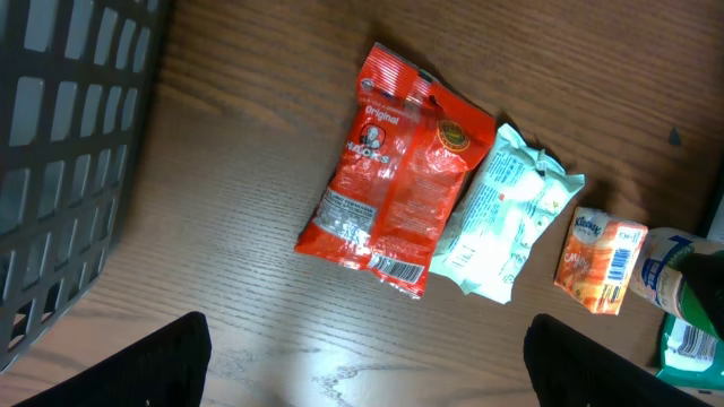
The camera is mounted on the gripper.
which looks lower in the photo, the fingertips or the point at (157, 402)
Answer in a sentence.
In the photo, the point at (157, 402) appears lower than the fingertips.
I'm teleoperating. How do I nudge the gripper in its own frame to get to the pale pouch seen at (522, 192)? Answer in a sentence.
You'd move 12.2 cm right, 4.5 cm down and 18.8 cm forward.
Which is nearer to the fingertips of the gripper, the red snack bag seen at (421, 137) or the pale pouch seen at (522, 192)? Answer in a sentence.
The red snack bag — that one's closer.
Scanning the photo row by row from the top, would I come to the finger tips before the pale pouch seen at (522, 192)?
No.
